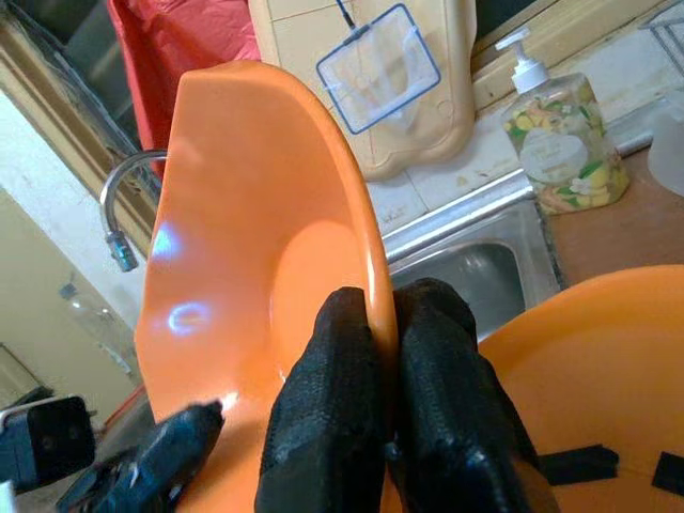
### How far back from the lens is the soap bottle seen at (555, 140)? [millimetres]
395 millimetres.

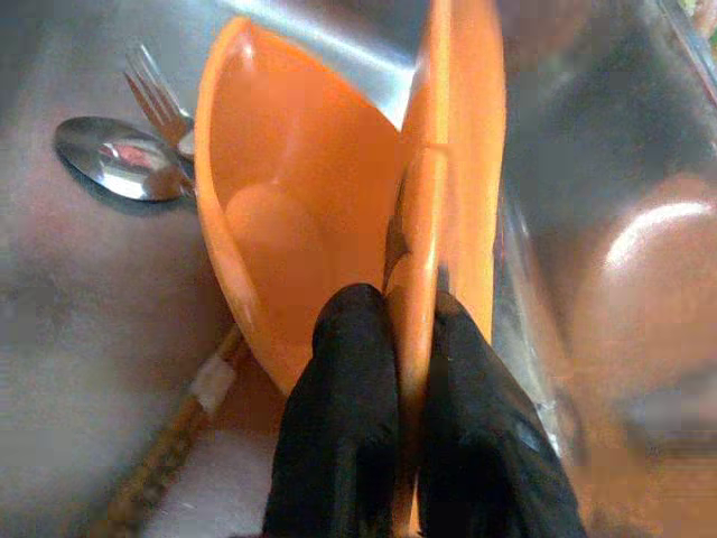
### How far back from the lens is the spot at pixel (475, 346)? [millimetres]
67 millimetres.

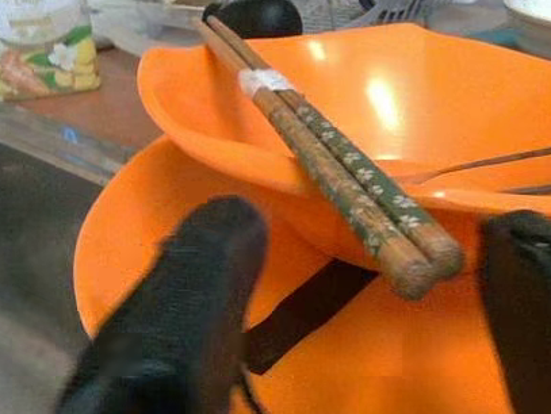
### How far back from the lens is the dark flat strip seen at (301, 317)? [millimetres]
169 millimetres.

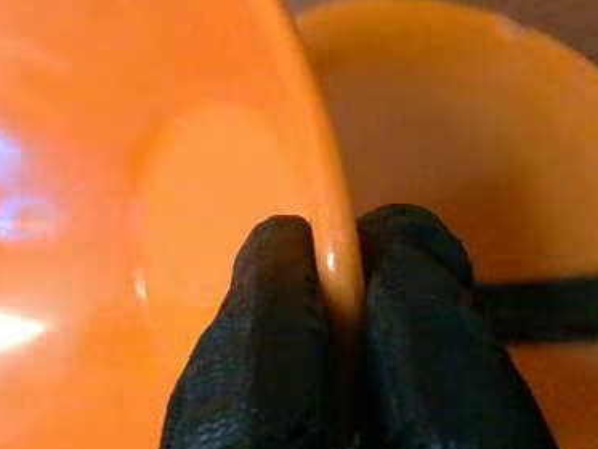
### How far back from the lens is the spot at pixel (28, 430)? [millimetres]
210 millimetres.

